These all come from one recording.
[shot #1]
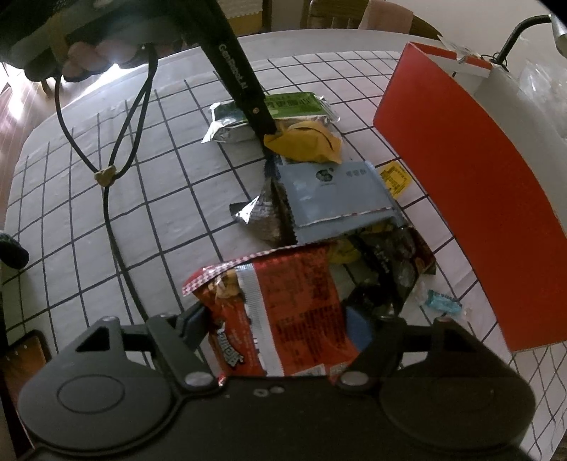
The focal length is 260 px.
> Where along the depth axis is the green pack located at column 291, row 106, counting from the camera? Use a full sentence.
The image puts the green pack located at column 291, row 106 at a depth of 8.7 inches.
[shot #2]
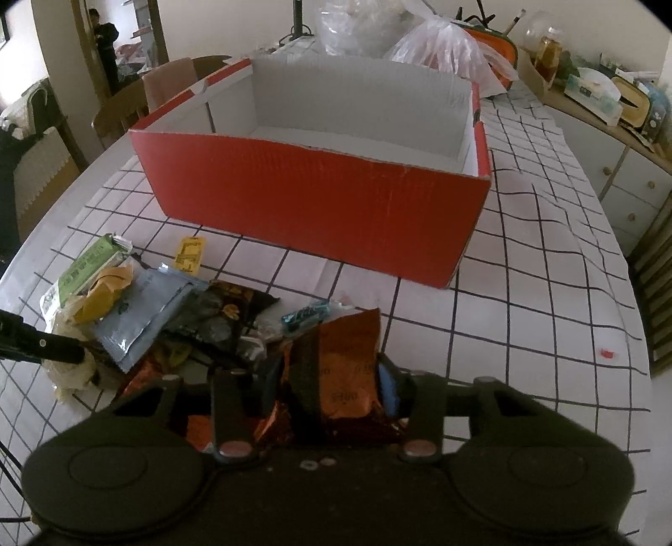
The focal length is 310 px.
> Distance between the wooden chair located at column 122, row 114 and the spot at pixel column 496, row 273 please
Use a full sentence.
The estimated distance from the spot at pixel column 496, row 273 to the wooden chair located at column 122, row 114 is 34.3 inches.
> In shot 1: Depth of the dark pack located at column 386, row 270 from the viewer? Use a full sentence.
The distance between the camera and the dark pack located at column 386, row 270 comes out to 5.9 inches.
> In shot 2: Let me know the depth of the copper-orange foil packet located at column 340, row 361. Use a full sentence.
Relative to the camera, the copper-orange foil packet located at column 340, row 361 sits at a depth of 4.8 inches.
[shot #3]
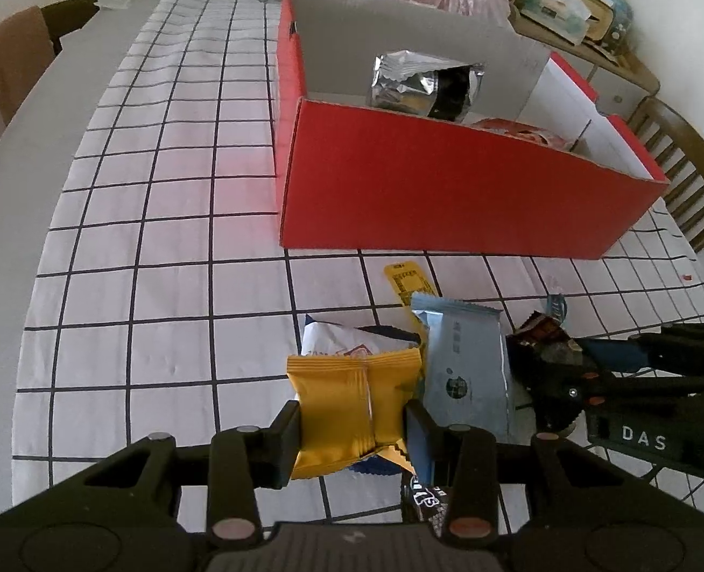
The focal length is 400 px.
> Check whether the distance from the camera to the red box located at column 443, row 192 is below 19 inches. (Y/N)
Y
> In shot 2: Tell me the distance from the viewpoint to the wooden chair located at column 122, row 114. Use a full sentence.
In camera coordinates, the wooden chair located at column 122, row 114 has a depth of 22.9 inches.
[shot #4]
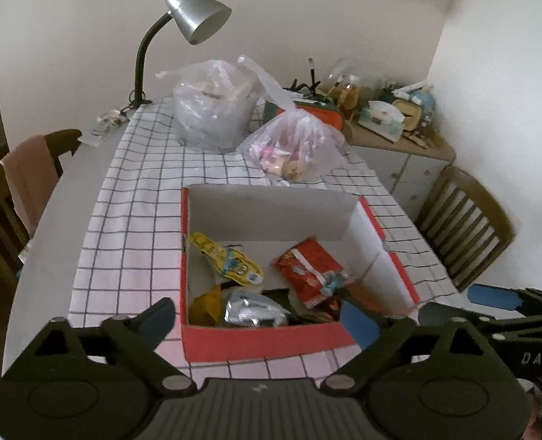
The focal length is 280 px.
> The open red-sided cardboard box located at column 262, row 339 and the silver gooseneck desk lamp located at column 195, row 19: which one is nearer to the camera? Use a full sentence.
In the comparison between the open red-sided cardboard box located at column 262, row 339 and the silver gooseneck desk lamp located at column 195, row 19, the closer to the camera is the open red-sided cardboard box.
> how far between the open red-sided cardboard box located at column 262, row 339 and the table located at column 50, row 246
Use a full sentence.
The estimated distance from the table located at column 50, row 246 to the open red-sided cardboard box located at column 262, row 339 is 14.9 inches.
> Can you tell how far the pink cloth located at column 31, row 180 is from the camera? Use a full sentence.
The camera sees the pink cloth located at column 31, row 180 at a depth of 20.6 inches.
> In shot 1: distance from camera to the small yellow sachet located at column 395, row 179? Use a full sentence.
The camera sees the small yellow sachet located at column 395, row 179 at a depth of 8.2 inches.
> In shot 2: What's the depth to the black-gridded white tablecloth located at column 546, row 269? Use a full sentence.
The distance between the lens and the black-gridded white tablecloth located at column 546, row 269 is 9.6 inches.
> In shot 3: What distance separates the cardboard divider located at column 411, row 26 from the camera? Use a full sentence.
The cardboard divider located at column 411, row 26 lies at roughly 12.4 inches from the camera.
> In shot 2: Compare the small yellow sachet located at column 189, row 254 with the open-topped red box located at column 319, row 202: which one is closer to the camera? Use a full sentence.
For the small yellow sachet located at column 189, row 254 versus the open-topped red box located at column 319, row 202, closer to the camera is the open-topped red box.
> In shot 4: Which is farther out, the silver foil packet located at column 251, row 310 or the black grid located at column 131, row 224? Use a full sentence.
Of the silver foil packet located at column 251, row 310 and the black grid located at column 131, row 224, the one sitting further away is the black grid.
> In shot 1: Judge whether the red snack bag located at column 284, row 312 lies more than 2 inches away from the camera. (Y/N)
Y
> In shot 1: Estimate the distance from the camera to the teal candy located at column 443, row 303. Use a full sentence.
The z-distance from the camera to the teal candy located at column 443, row 303 is 6.6 inches.
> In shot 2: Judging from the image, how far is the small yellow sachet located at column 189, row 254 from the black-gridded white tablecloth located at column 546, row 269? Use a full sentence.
From the small yellow sachet located at column 189, row 254 to the black-gridded white tablecloth located at column 546, row 269 it is 12.7 inches.
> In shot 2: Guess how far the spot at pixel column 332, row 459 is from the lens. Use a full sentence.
The spot at pixel column 332, row 459 sits 2.1 inches from the camera.
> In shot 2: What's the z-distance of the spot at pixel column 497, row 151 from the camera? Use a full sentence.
The estimated depth of the spot at pixel column 497, row 151 from the camera is 14.2 inches.
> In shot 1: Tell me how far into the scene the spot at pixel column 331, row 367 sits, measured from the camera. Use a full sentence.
The z-distance from the camera to the spot at pixel column 331, row 367 is 4.6 inches.
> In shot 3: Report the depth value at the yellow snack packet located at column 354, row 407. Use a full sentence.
From where the picture was taken, the yellow snack packet located at column 354, row 407 is about 5.3 inches away.
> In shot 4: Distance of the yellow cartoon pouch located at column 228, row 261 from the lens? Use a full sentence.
The image puts the yellow cartoon pouch located at column 228, row 261 at a depth of 14.9 inches.
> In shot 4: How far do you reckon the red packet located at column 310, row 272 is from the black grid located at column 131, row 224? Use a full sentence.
In the real scene, the red packet located at column 310, row 272 and the black grid located at column 131, row 224 are separated by 11.9 inches, point to point.
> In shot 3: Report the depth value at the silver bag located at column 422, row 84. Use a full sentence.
The camera sees the silver bag located at column 422, row 84 at a depth of 6.2 inches.
